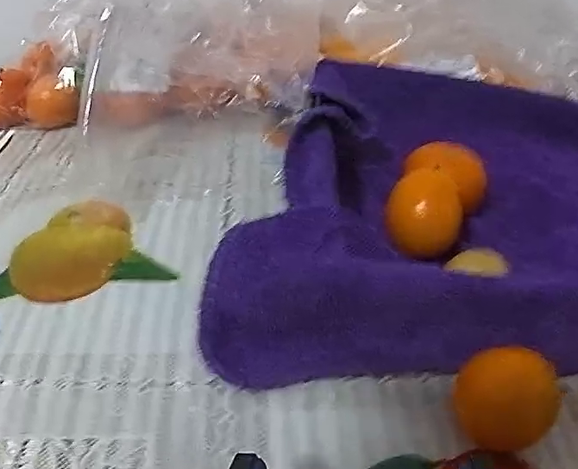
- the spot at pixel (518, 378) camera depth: 0.140 m
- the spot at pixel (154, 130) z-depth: 0.306 m
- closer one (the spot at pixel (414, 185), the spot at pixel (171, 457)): the spot at pixel (171, 457)
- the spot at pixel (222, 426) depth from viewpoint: 0.153 m
